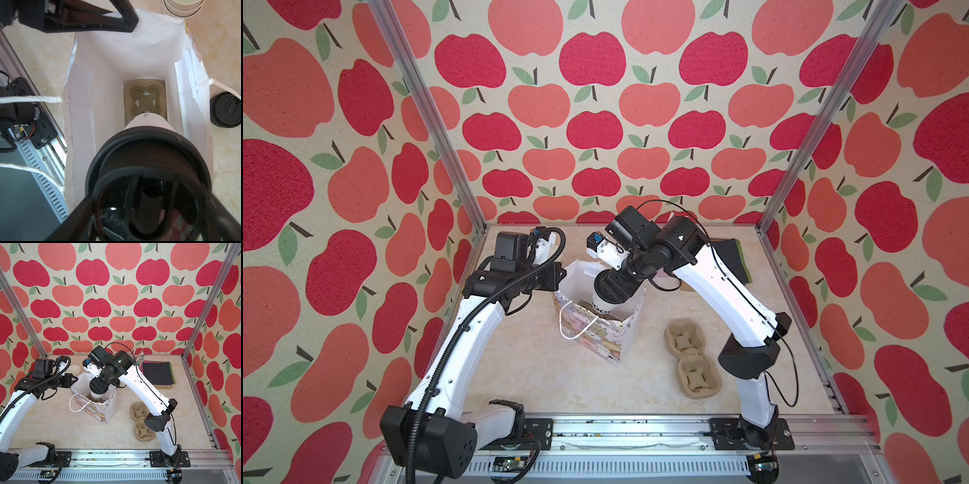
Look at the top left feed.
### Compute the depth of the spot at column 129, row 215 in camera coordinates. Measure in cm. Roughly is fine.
8 cm

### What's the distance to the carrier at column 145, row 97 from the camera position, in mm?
355 mm

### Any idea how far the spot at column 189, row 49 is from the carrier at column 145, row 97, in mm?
239 mm

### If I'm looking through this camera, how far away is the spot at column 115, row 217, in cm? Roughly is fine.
8 cm

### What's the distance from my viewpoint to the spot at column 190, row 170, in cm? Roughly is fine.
7 cm

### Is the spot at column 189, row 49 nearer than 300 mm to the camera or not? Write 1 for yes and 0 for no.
1

